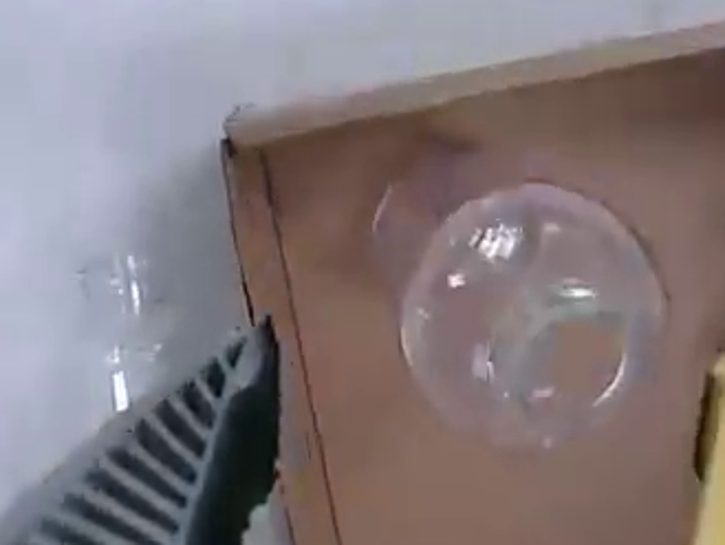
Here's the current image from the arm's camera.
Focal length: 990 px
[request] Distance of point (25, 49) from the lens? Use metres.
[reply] 0.215
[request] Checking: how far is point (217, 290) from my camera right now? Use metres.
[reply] 0.227
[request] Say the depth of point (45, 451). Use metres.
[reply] 0.232
